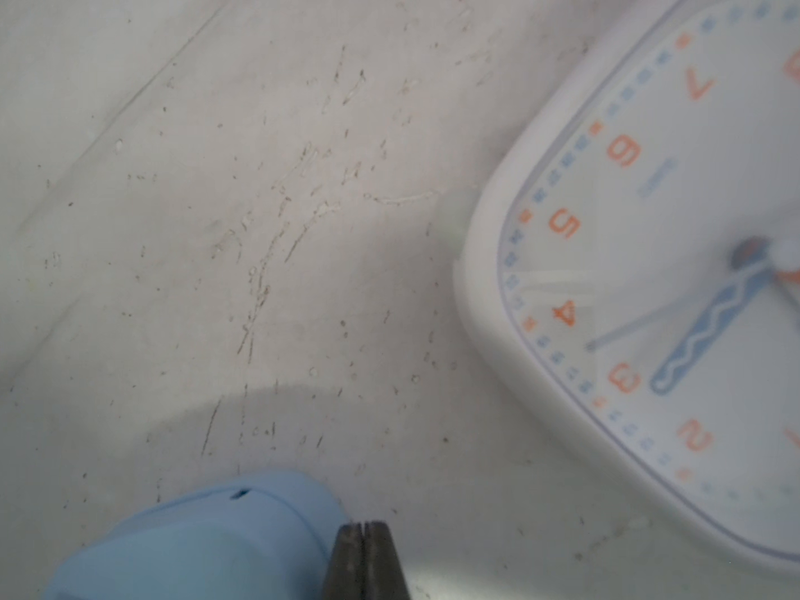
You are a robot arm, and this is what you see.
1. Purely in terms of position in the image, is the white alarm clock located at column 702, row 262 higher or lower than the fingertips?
higher
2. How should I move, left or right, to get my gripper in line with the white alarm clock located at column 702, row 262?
right
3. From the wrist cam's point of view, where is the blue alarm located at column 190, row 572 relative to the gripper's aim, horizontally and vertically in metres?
0.042 to the left; 0.002 down
